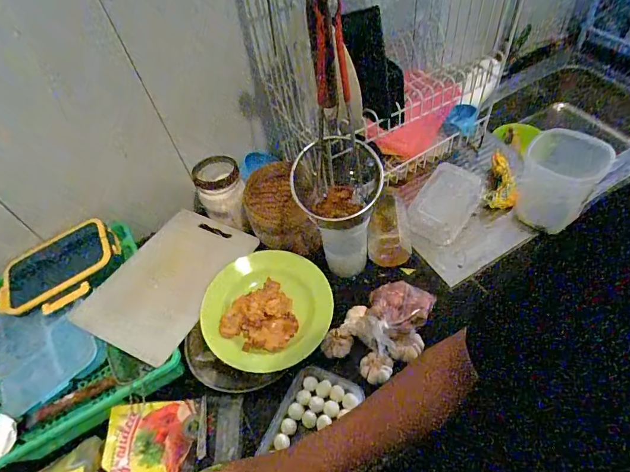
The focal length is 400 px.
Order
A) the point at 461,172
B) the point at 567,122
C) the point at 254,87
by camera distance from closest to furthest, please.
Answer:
the point at 254,87
the point at 461,172
the point at 567,122

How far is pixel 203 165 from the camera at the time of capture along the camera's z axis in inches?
30.86

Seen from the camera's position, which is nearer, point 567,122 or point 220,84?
point 220,84

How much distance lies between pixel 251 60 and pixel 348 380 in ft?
1.936

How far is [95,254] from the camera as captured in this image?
2.586 feet

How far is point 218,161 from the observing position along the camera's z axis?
79.9 cm

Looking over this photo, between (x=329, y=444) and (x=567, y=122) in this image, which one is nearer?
(x=329, y=444)

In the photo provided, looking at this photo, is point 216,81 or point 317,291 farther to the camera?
point 216,81

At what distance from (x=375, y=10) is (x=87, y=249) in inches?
26.88

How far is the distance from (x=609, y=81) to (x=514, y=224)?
0.646 meters

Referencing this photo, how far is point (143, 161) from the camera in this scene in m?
0.809

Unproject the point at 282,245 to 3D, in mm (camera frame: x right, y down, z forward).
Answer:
(-61, 18, 781)

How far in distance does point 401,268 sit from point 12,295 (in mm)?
715

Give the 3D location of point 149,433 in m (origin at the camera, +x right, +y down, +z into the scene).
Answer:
(-0.265, 0.317, 0.660)

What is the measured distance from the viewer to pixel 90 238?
2.605 feet

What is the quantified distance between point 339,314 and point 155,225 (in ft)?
1.425

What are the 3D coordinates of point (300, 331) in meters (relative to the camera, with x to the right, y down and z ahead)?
(-0.023, 0.161, 0.677)

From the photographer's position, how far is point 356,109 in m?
0.703

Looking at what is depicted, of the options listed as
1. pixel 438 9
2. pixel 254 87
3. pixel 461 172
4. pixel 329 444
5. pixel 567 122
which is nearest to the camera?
pixel 329 444

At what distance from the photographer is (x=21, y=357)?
723 millimetres

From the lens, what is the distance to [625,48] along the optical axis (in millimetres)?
993

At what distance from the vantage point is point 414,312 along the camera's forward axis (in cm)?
65.4

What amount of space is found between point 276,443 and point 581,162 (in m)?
0.739
